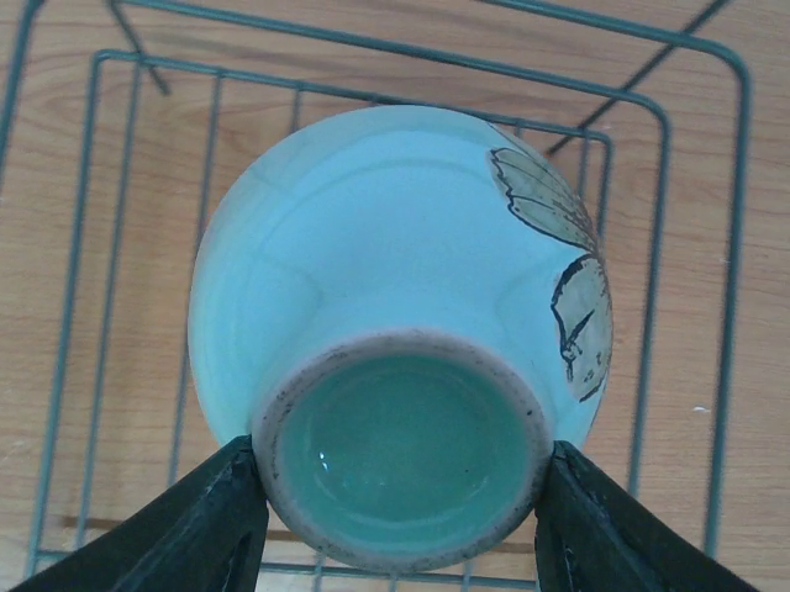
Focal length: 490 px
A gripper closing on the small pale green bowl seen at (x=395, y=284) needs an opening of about 9 centimeters.
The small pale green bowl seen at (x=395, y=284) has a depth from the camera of 9 centimeters.
